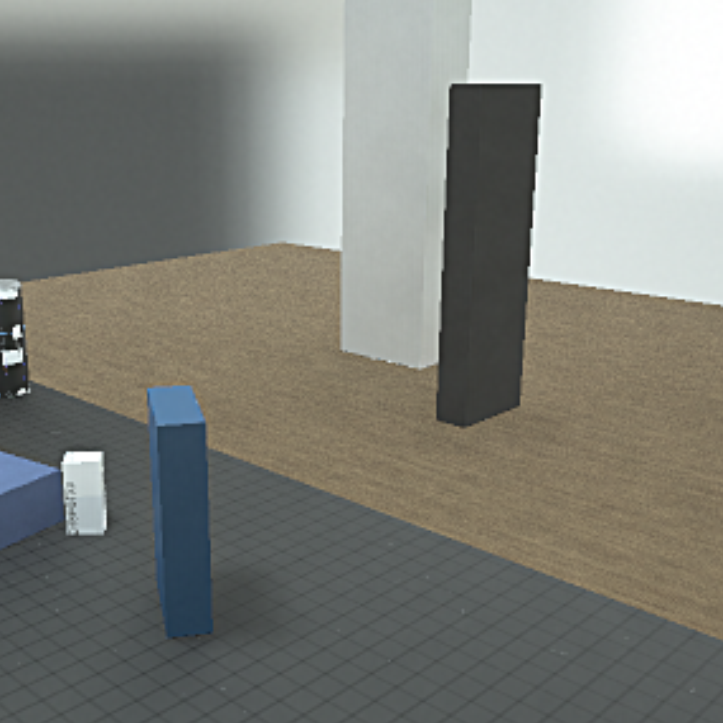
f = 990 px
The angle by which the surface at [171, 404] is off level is 0 degrees.
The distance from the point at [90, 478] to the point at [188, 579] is 182 millimeters.
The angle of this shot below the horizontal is 15 degrees.
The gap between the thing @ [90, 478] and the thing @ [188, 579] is 96 millimeters.
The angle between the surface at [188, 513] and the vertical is 0 degrees.
